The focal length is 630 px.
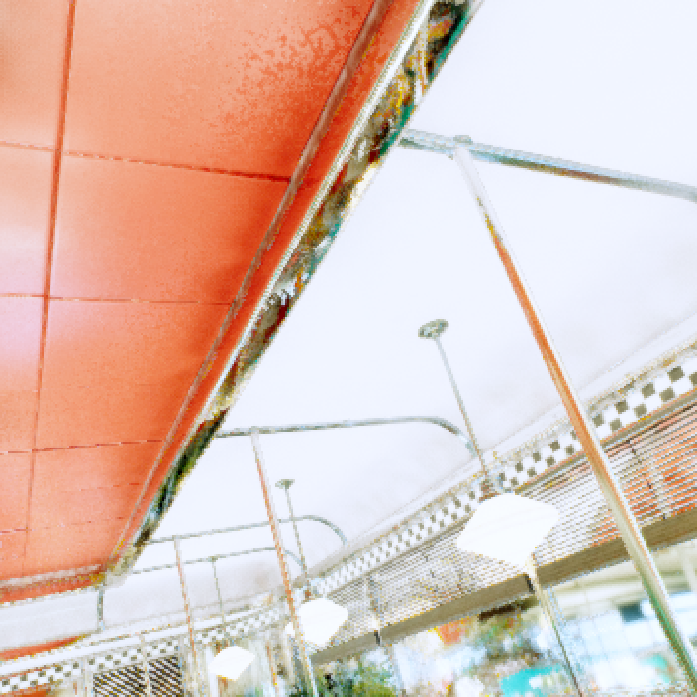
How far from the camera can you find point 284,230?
6.62ft

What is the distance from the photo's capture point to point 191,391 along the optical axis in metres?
3.08

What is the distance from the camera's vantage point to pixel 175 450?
3.24m

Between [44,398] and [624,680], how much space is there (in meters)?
3.20

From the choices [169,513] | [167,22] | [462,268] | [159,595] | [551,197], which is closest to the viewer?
[167,22]

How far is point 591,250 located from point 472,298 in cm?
53

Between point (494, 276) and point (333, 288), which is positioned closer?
point (333, 288)

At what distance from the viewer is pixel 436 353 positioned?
3.20 m

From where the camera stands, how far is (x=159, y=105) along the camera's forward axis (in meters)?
1.67

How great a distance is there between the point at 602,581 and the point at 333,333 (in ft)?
6.68

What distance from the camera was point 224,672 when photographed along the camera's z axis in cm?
534

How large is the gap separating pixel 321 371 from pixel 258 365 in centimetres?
49

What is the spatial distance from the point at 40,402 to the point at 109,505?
1.64 metres

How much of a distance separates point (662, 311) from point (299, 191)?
1879mm

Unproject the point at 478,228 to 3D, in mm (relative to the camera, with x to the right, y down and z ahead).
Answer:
(472, -425, 2337)

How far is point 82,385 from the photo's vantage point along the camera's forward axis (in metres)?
2.77

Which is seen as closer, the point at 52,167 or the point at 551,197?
the point at 52,167

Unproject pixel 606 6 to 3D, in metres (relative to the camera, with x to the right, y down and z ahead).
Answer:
(0.65, -0.84, 1.65)

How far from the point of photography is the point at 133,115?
1.68 meters

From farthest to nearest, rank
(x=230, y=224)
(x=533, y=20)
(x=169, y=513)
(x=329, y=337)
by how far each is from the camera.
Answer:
1. (x=169, y=513)
2. (x=329, y=337)
3. (x=230, y=224)
4. (x=533, y=20)

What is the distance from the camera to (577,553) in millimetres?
3384

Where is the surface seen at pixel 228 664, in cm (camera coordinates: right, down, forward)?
(-104, 275, 530)

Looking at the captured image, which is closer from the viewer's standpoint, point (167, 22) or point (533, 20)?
point (167, 22)
